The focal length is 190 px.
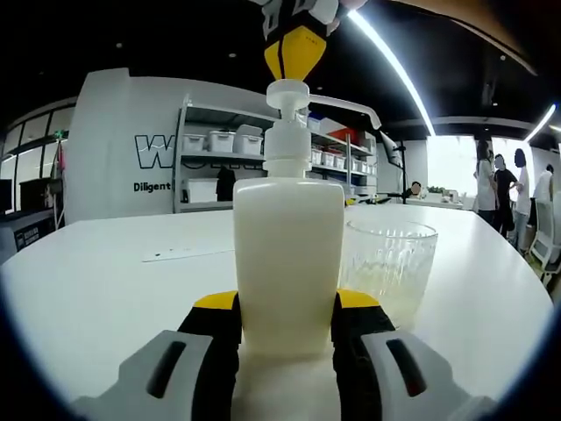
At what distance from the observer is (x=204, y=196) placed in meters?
2.041

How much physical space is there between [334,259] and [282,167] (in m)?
0.057

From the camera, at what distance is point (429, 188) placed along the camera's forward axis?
116.10 inches

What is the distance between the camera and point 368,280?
112 millimetres

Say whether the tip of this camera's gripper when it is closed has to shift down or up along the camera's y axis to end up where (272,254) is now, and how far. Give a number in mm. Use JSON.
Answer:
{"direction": "up", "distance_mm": 30}

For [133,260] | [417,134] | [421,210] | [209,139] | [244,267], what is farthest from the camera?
[417,134]

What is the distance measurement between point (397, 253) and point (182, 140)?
7.223 feet

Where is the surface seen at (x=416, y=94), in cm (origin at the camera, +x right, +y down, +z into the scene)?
(224.5, -199.9, 206.3)

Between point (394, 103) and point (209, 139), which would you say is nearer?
point (209, 139)

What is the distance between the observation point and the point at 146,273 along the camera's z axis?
19.9 cm

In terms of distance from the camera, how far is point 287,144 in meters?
0.100

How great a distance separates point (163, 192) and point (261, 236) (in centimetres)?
252.2

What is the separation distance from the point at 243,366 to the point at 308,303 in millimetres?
65

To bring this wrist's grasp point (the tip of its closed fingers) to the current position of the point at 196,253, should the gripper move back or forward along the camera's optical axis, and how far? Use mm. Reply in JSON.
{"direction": "forward", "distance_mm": 180}

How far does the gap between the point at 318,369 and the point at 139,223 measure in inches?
28.54

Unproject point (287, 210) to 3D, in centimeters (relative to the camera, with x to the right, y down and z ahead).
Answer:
(0.2, -0.1, 8.4)

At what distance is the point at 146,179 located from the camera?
6.143 feet

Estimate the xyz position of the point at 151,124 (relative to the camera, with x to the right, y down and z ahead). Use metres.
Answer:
(-1.748, -1.144, 1.776)

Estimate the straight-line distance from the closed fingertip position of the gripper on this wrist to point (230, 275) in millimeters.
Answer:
127

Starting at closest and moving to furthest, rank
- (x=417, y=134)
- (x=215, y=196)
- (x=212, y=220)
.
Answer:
1. (x=212, y=220)
2. (x=215, y=196)
3. (x=417, y=134)

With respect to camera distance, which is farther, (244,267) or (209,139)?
(209,139)

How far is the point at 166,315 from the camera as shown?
5.01 inches

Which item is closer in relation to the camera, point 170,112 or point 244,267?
point 244,267

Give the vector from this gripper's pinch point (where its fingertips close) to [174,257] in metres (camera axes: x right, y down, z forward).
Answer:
(-0.184, 0.026, 0.147)

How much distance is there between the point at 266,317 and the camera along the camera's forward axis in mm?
91

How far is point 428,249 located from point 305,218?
8.9 centimetres

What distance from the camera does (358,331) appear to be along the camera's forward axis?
6.4cm
